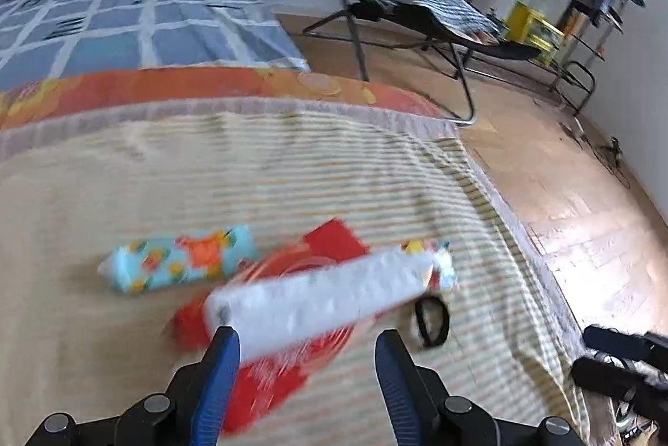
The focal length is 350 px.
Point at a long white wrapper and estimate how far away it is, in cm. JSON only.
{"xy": [276, 314], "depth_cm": 17.8}
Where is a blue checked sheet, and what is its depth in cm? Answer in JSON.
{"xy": [182, 10], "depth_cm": 56.1}
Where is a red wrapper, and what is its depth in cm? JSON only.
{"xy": [267, 380], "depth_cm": 16.9}
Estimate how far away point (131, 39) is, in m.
0.454
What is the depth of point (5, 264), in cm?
17.8
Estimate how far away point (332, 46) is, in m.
1.282
